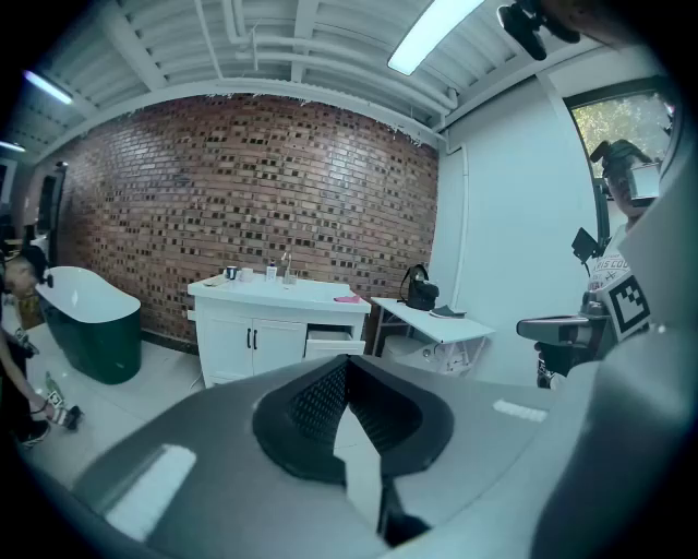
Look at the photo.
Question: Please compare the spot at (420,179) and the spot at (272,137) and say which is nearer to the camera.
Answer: In the depth comparison of the spot at (420,179) and the spot at (272,137), the closer one is the spot at (272,137).

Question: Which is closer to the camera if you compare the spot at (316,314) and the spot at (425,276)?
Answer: Comparing the spot at (316,314) with the spot at (425,276), the nearer to the camera is the spot at (316,314).

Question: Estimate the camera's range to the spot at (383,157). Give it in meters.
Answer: In camera coordinates, the spot at (383,157) has a depth of 1.36 m.

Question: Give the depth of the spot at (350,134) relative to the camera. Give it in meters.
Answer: The distance between the lens and the spot at (350,134) is 1.23 m.

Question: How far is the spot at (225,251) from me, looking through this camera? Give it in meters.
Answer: The spot at (225,251) has a depth from the camera of 1.10 m.

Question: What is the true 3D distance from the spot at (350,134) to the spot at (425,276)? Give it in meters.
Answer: From the spot at (350,134) to the spot at (425,276) it is 1.45 m.

